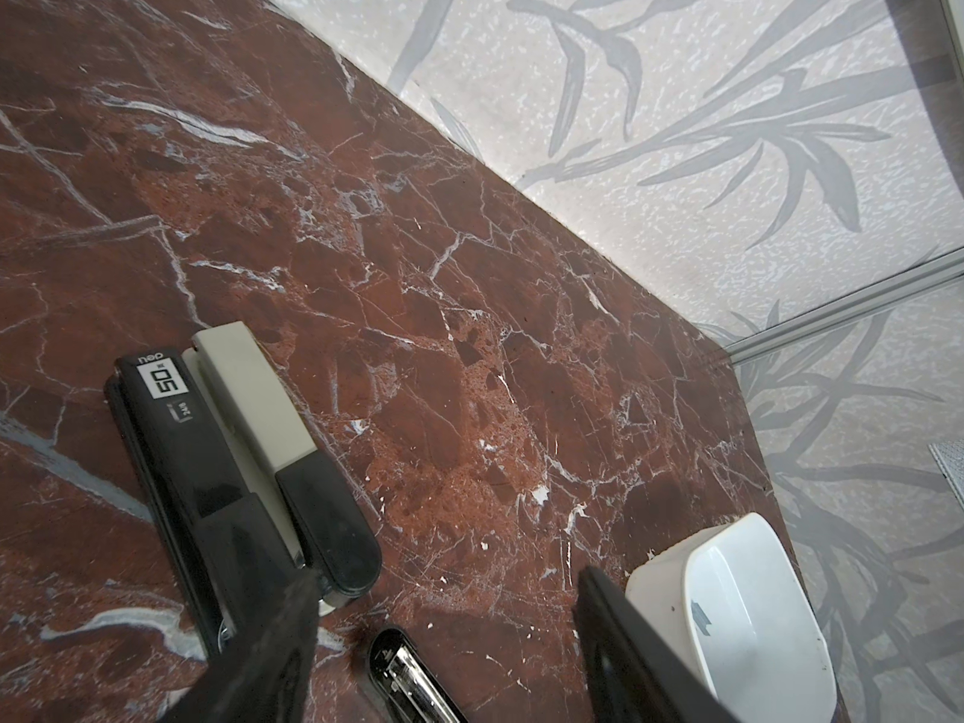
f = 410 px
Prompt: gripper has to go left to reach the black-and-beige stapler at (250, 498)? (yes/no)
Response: yes

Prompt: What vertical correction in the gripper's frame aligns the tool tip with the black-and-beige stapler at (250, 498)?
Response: down by 0.039 m

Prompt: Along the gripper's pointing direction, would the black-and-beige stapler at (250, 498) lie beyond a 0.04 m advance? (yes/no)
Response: yes

